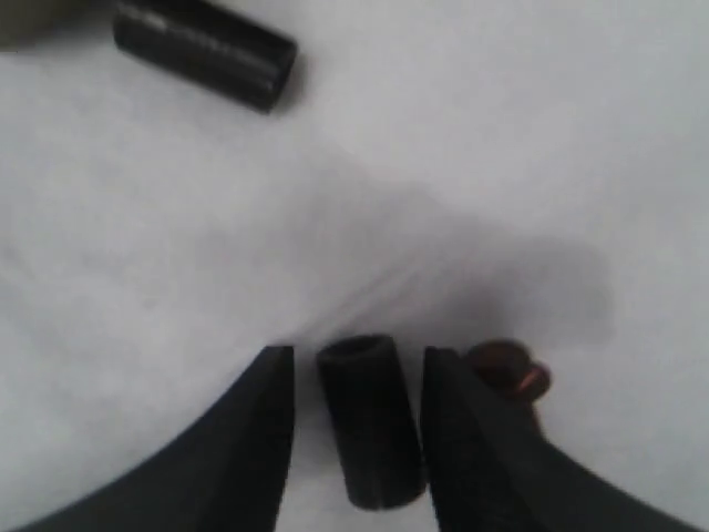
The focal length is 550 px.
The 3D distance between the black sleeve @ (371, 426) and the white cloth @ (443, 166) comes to 6.1 cm.
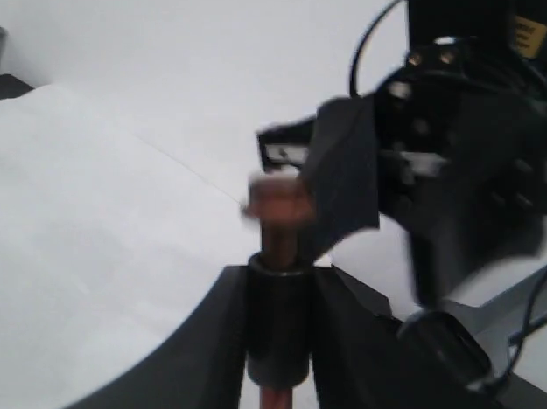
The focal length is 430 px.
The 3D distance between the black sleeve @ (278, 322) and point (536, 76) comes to 12.5 cm.
